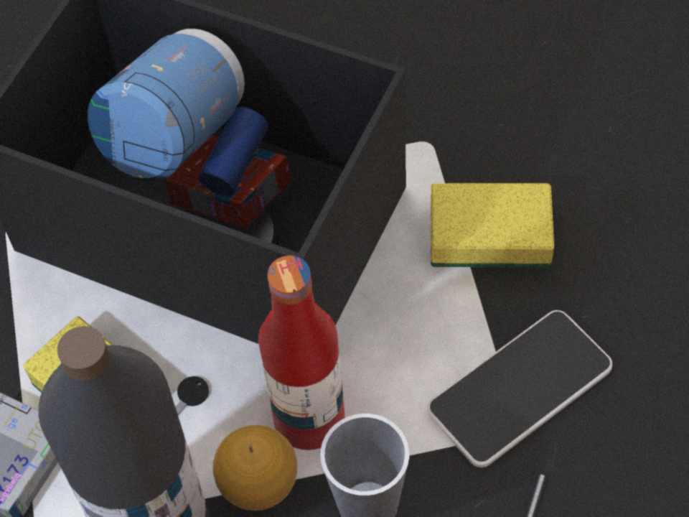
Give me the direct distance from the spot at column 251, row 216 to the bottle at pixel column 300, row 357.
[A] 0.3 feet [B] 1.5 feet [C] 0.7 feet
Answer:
C
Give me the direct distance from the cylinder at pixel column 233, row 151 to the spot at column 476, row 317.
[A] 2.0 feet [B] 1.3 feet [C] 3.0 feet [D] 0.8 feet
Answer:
D
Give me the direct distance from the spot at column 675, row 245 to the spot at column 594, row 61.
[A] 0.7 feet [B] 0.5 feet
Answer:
A
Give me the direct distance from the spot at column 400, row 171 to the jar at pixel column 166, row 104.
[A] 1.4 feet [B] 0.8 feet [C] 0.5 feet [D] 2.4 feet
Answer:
B
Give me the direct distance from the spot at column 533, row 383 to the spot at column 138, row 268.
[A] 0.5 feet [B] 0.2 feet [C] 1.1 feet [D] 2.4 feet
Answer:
C
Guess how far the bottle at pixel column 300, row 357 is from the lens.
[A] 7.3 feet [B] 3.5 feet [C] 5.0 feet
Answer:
B
